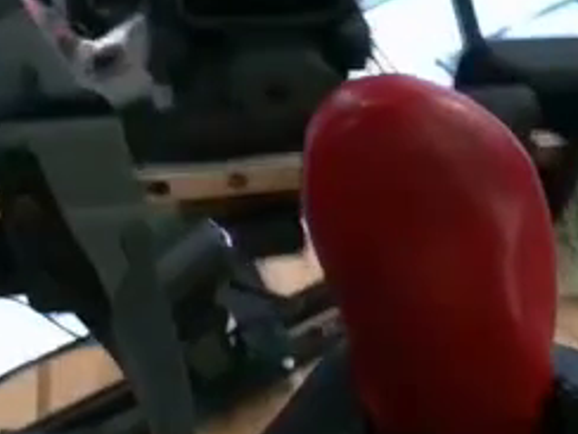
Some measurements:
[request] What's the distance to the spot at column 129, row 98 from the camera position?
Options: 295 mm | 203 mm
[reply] 203 mm
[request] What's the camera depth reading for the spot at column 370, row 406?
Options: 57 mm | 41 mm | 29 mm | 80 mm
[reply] 80 mm
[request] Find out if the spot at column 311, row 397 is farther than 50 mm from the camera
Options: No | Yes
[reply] Yes
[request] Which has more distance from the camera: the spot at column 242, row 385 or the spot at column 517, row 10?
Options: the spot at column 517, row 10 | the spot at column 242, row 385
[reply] the spot at column 517, row 10
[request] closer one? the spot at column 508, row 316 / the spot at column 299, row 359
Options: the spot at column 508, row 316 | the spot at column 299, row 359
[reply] the spot at column 508, row 316
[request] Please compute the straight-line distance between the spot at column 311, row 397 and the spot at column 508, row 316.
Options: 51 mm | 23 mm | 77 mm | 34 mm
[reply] 23 mm
